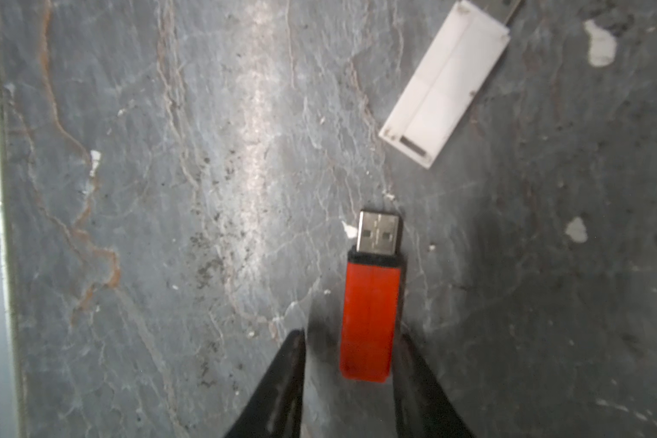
left or right: the white drive at <445, 86> position relative to gripper in the image?
right
On screen, is the red USB drive at <369, 320> positioned down or up compared with the white drive at <445, 86>?
down
do the fingertips undershoot the white drive at <445, 86> when the gripper goes 4 cm forward? Return a boolean.
false
